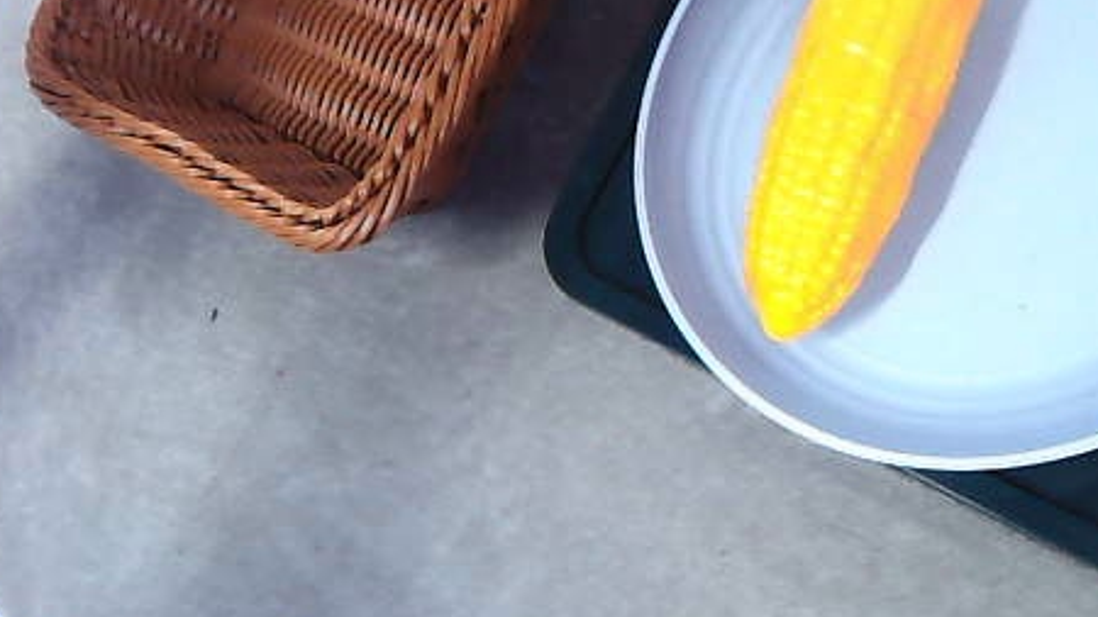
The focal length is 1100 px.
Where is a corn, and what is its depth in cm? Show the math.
Pixel: (896, 3)
Endpoints: (788, 74), (936, 124)
Span in the image = √((936 − 788)² + (124 − 74)²) = 156 px
Physical span ≈ 4.4 cm
Depth = focal length × physical span ÷ span in the image = 1100 × 4.4 ÷ 156 = 31.0 cm
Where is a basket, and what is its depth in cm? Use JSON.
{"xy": [303, 40], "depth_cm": 42.9}
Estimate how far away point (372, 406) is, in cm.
39.6
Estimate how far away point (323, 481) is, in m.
0.397
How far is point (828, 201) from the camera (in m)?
0.302
